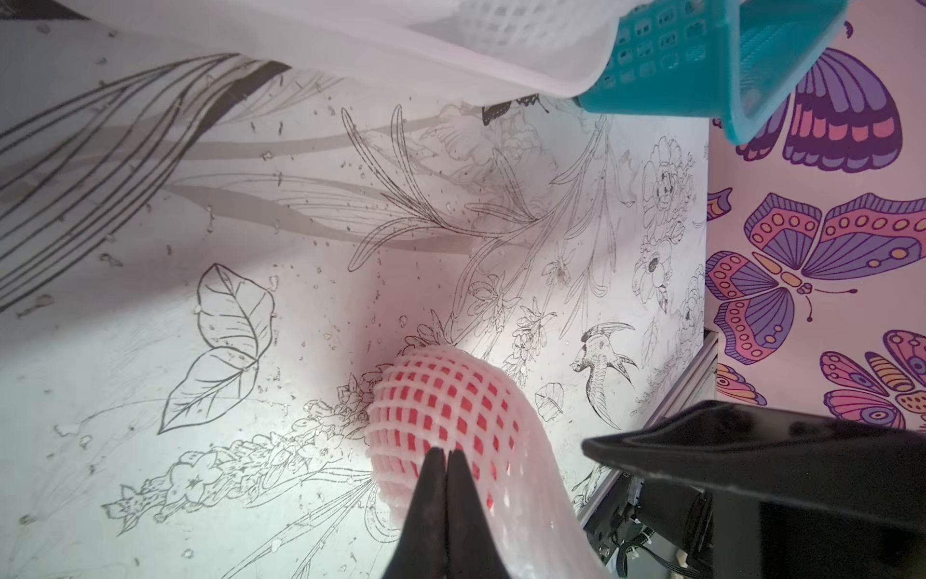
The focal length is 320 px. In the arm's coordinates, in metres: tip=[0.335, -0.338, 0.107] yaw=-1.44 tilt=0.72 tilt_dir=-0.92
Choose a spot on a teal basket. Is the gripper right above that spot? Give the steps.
Teal basket: at (702, 57)
Going straight down, the gripper lands at: (338, 368)
Offset right in the image ~ 0.163 m
Offset up in the image ~ 0.149 m
Image right, in the arm's axes = (cos(yaw), sin(yaw)) = (cos(-1.44), sin(-1.44)) = (0.130, -0.991)
Image up, in the arm's axes = (-sin(yaw), cos(yaw)) = (0.991, 0.130)
Move = offset right * image right + offset up * image up = 0.163 * (0.130, -0.991) + 0.149 * (0.991, 0.130) = (0.169, -0.142) m
Goal = tip + move = (0.335, -0.338) + (0.169, -0.142) = (0.504, -0.480) m
Distance to move = sqrt(0.169**2 + (-0.142)**2) = 0.221 m
Lined up (within 0.02 m)? 0.221 >= 0.02, so no
